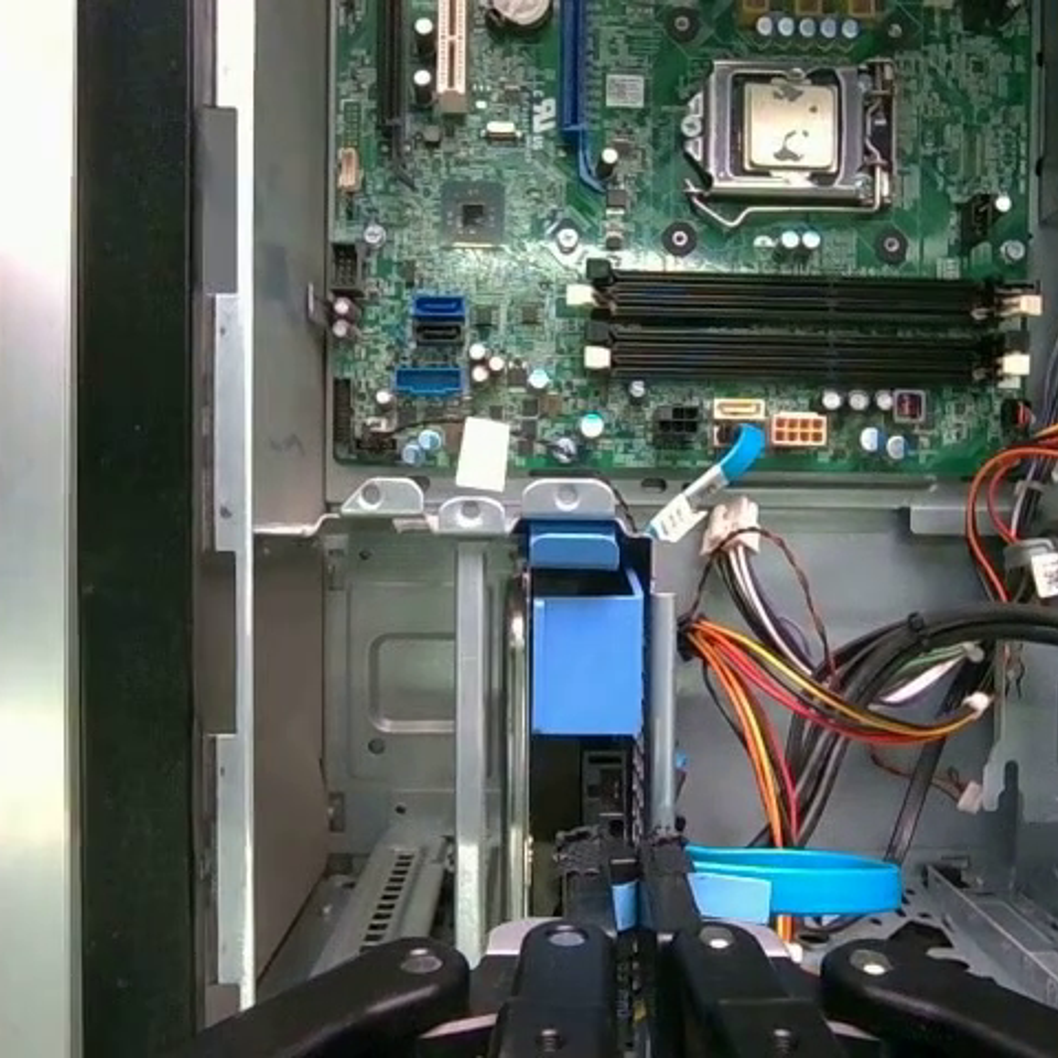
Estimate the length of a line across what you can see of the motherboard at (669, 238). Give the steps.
Real size ~ 24.9 cm
Edge pixels: (331, 238), (1028, 238)
Apparent size = 1028 - 331 = 697 px
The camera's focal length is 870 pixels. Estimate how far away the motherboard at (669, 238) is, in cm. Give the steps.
Depth = focal length * real size / apparent size = 870 * 24.9 / 697 = 31.1 cm
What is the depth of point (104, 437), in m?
0.145
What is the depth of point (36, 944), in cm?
32.1
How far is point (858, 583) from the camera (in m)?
0.323
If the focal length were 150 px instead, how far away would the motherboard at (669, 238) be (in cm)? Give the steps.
Depth = focal length * real size / apparent size = 150 * 24.9 / 697 = 5.4 cm
